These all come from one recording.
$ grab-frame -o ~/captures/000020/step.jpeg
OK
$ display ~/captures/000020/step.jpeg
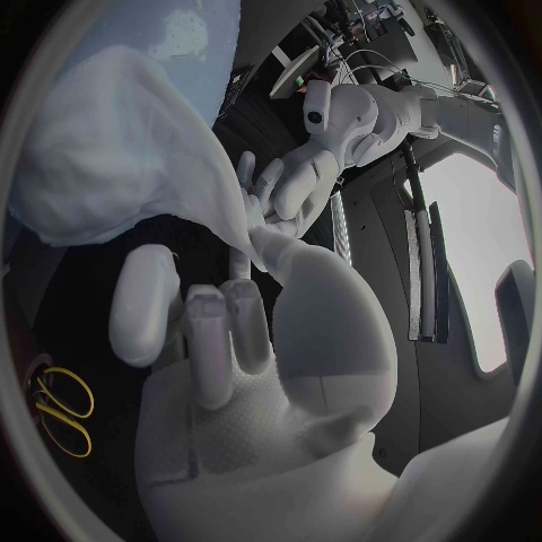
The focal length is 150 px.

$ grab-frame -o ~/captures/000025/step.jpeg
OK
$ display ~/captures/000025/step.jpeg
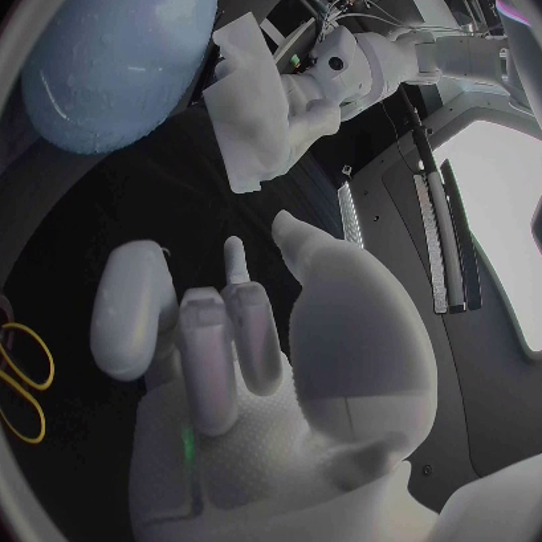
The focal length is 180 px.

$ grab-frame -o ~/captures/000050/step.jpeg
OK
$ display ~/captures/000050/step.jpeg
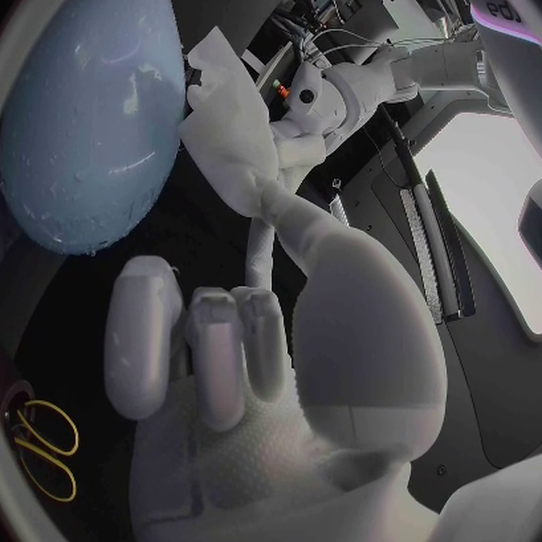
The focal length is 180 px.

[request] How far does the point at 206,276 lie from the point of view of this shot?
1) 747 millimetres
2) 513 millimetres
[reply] 1) 747 millimetres
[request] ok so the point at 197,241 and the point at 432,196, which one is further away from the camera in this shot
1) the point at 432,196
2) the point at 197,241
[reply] 2) the point at 197,241
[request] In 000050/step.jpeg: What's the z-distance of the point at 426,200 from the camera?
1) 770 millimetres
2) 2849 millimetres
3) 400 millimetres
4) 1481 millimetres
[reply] 3) 400 millimetres
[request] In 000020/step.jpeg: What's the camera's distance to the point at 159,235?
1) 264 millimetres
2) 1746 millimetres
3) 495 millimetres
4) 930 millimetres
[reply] 3) 495 millimetres
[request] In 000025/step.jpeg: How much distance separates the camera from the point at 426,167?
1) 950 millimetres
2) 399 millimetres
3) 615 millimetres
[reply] 2) 399 millimetres
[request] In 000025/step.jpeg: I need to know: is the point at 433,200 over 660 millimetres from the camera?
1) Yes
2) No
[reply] 2) No
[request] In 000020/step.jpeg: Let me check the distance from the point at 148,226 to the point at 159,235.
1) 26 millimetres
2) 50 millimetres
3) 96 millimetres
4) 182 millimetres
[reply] 2) 50 millimetres
